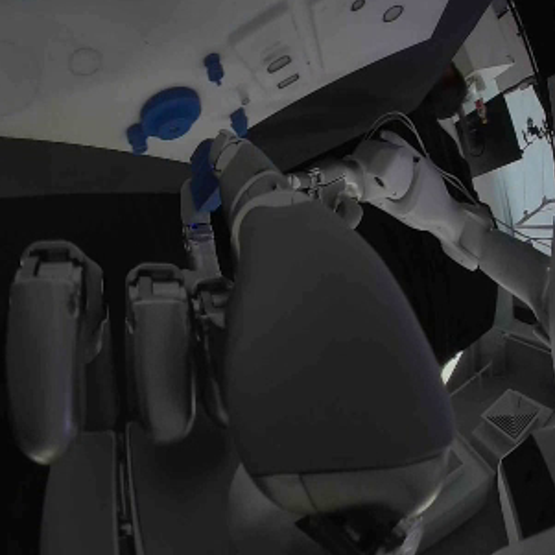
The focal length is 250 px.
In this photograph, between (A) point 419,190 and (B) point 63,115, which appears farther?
(A) point 419,190

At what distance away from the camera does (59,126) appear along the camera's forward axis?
0.459ft

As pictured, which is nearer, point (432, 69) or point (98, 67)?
point (98, 67)

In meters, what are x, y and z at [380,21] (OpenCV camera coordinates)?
(0.107, -0.195, 0.178)

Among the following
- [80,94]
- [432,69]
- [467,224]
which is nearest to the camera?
[80,94]

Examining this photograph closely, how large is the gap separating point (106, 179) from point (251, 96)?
0.221 metres

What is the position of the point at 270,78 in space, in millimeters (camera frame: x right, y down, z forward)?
(-5, -162, 219)

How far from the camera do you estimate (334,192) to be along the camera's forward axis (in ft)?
1.227

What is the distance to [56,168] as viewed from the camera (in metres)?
0.189

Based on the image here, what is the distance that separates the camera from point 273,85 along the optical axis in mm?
236

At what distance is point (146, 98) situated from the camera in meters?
0.176

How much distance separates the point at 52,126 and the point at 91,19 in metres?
0.106

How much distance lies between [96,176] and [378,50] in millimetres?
384

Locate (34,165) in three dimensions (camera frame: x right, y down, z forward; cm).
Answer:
(-24.3, -8.4, 15.9)

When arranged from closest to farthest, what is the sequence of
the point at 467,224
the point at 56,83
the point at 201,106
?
the point at 56,83
the point at 201,106
the point at 467,224

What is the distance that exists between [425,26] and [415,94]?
1.006 ft

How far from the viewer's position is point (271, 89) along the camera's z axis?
24.2cm

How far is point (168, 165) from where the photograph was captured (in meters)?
0.340

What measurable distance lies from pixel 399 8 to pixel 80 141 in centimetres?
32.7

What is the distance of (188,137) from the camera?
28.1 cm

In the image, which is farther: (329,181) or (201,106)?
(329,181)

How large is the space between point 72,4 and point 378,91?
45.9 cm

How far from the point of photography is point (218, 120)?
0.277 metres
